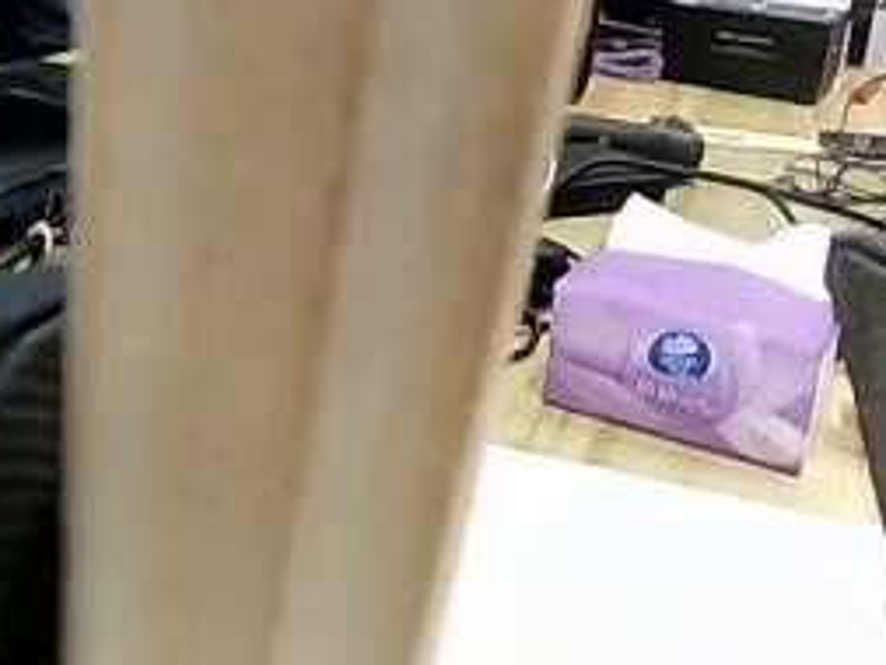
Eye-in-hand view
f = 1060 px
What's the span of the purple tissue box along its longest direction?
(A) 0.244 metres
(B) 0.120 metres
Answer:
B
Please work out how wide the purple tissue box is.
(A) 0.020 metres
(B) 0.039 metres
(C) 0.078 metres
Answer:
C
